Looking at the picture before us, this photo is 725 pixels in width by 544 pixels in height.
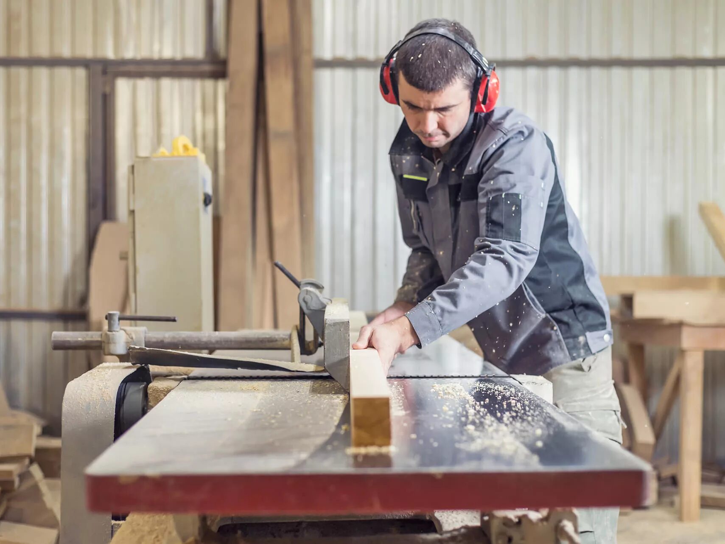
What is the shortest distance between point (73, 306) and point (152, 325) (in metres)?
1.94

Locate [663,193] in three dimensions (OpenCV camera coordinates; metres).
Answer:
(1.93, -0.50, 3.74)

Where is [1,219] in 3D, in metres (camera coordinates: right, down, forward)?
(-2.36, -0.35, 3.73)

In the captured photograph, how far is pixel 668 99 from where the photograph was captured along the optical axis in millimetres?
3729

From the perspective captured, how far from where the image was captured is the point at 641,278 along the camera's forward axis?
3452 millimetres

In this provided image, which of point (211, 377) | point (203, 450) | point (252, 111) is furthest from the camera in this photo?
point (252, 111)

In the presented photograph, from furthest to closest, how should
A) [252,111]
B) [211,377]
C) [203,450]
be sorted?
[252,111] > [211,377] > [203,450]

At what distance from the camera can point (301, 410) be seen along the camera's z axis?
1.12 metres

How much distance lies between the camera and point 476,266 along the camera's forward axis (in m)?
1.33

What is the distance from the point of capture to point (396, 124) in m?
3.76

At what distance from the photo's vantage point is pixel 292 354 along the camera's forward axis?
60.6 inches

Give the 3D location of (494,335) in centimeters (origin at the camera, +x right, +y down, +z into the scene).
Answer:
(38, 18, 168)

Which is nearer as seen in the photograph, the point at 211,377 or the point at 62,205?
the point at 211,377

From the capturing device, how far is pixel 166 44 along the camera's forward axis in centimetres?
371

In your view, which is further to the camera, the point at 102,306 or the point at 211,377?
the point at 102,306

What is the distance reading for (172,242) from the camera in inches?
86.6

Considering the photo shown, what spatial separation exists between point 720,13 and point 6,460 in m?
4.91

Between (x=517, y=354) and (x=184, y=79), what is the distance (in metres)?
2.97

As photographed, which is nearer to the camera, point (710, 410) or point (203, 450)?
point (203, 450)

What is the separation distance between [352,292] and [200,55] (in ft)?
5.96

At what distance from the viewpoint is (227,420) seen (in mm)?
1038

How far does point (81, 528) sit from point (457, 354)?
4.08 ft

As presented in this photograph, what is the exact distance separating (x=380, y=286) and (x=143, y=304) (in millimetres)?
1853
